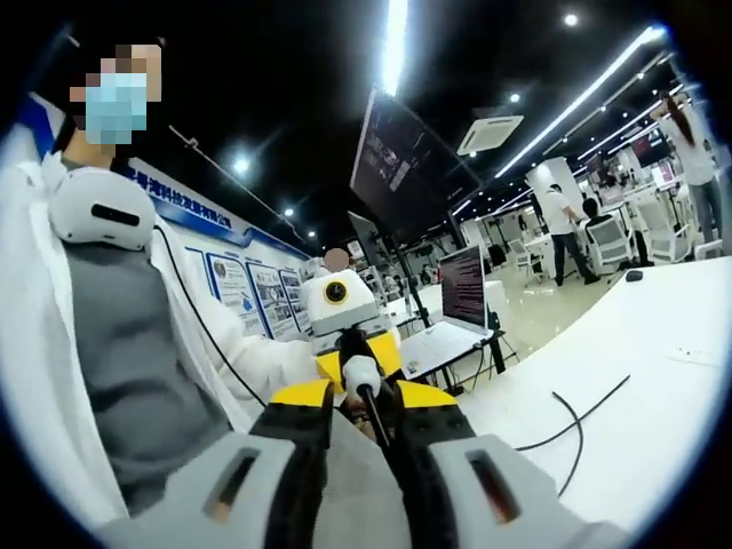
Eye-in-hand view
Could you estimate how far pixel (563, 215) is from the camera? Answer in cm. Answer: 246.9 centimetres
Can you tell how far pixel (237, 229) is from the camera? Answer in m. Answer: 2.707 metres
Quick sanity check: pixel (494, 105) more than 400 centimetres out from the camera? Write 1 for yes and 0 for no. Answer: 0
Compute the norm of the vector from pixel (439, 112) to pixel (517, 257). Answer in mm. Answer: 3014 millimetres
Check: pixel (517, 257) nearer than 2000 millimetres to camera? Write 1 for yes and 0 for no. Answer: 0
